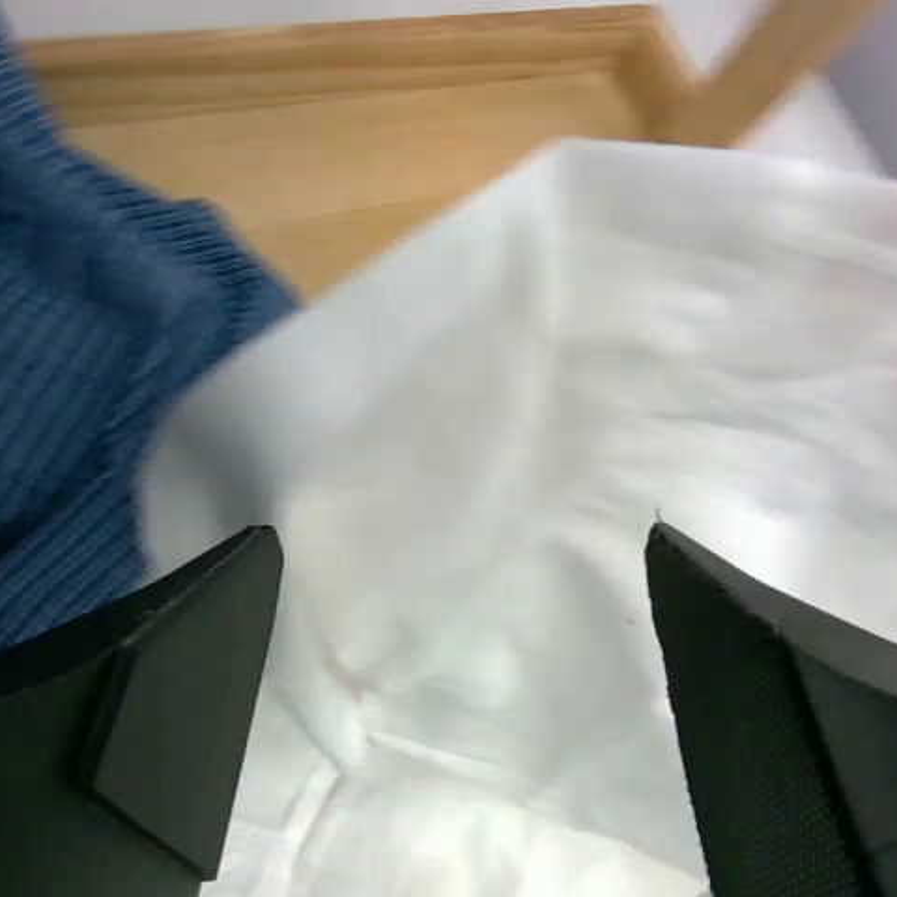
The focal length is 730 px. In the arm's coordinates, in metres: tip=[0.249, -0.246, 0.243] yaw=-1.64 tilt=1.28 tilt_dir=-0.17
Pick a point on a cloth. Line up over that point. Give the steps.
Cloth: at (36, 303)
Spot straight below the gripper: (306, 664)
Gap right in the picture ≈ -0.135 m
Gap up in the picture ≈ 0.137 m
Picture right, in the arm's axes = (cos(yaw), sin(yaw)) = (cos(-1.64), sin(-1.64)) = (-0.069, -0.998)
Picture up, in the arm's axes = (-sin(yaw), cos(yaw)) = (0.998, -0.069)
Move = gap right · picture right + gap up · picture up = -0.135 · (-0.069, -0.998) + 0.137 · (0.998, -0.069) = (0.146, 0.125) m
Target = tip + move = (0.249, -0.246) + (0.146, 0.125) = (0.395, -0.121) m
Distance to move = √(0.146² + 0.125²) = 0.192 m
Lined up before moving (within 0.02 m)? 0.192 ≥ 0.02, so no
